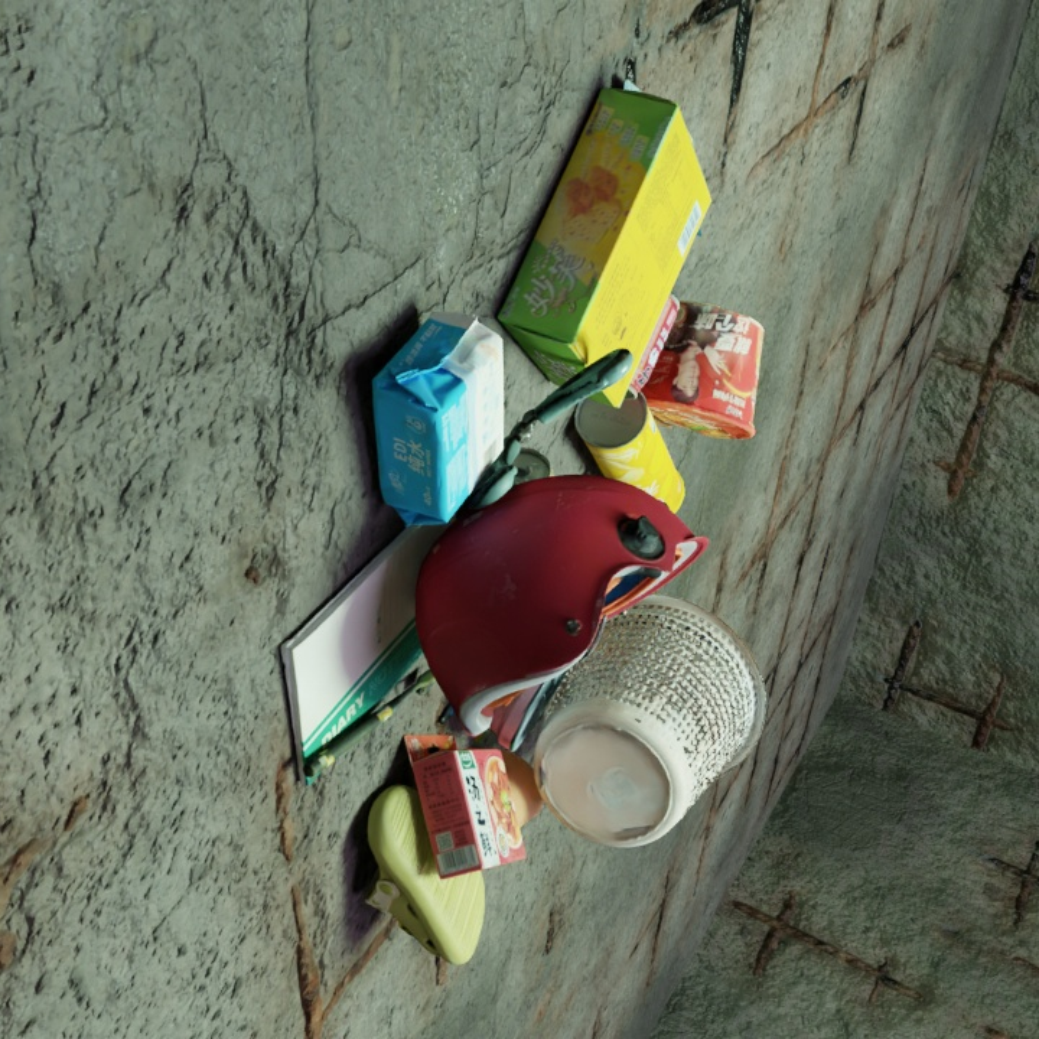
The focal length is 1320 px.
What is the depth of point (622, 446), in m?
1.270
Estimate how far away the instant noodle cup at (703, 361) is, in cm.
130.5
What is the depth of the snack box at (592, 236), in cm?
107.6
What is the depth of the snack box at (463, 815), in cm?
116.8
